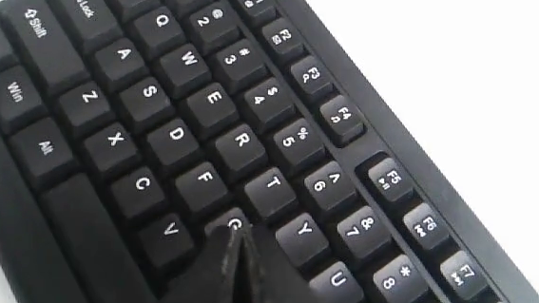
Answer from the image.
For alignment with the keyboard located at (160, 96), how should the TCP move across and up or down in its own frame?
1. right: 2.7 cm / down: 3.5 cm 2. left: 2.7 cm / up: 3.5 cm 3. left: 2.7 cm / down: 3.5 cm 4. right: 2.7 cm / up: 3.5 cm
2.
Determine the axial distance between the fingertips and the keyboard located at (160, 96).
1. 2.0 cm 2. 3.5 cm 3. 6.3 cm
3.
